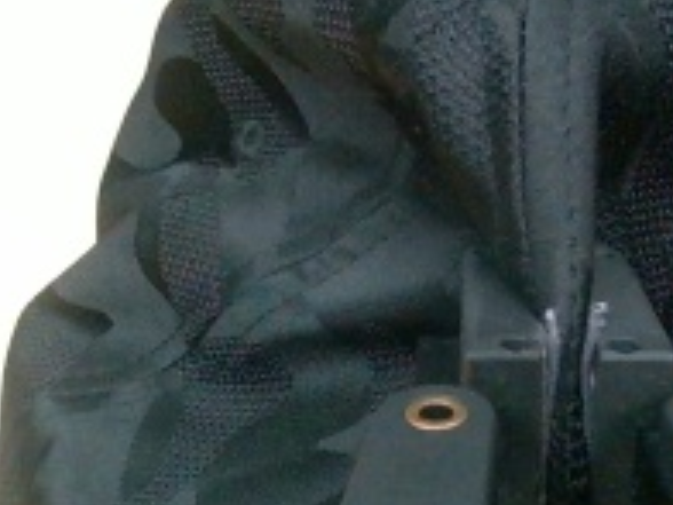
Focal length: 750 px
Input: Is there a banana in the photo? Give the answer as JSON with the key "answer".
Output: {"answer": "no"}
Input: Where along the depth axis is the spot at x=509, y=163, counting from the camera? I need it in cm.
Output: Around 9 centimetres.
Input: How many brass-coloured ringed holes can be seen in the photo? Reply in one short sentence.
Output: There is one brass-coloured ringed hole.
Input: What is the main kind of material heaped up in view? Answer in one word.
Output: Fabric
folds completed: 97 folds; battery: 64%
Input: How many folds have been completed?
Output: 97 folds
